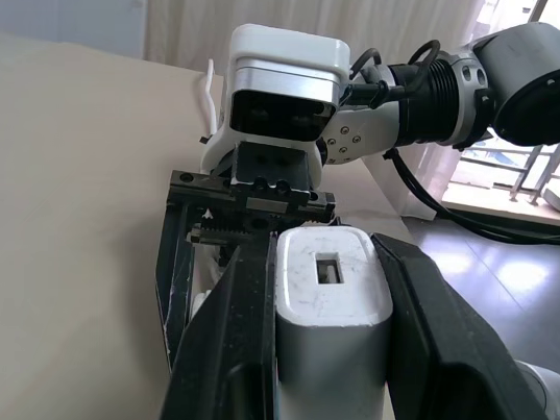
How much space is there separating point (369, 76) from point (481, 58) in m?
0.08

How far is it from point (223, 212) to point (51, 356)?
8.7 centimetres

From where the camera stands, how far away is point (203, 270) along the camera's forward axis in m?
0.20

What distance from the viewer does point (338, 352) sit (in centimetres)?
7.2

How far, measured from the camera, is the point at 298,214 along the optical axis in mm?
186

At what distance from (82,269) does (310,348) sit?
155 millimetres

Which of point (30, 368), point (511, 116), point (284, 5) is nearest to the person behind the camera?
point (30, 368)

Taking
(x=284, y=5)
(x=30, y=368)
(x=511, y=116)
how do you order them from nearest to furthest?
(x=30, y=368) → (x=511, y=116) → (x=284, y=5)

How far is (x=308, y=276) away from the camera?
8.0 centimetres

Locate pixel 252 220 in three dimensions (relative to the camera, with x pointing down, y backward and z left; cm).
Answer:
(0.5, -18.7, 1.2)

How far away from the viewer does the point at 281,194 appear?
0.586 feet

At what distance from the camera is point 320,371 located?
0.07 m

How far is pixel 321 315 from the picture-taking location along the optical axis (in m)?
0.07

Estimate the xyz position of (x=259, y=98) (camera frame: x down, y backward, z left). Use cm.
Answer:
(-4.1, -15.1, 0.8)

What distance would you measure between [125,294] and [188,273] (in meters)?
0.04

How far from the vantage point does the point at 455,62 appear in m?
0.27

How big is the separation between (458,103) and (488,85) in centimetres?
2.2

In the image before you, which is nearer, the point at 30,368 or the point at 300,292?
the point at 300,292

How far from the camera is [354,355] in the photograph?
7.3 cm

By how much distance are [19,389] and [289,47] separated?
0.15 meters

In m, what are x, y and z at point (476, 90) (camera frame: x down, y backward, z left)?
(-0.076, -0.261, -0.125)

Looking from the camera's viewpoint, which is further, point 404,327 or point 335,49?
point 335,49

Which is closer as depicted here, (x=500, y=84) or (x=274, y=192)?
(x=274, y=192)
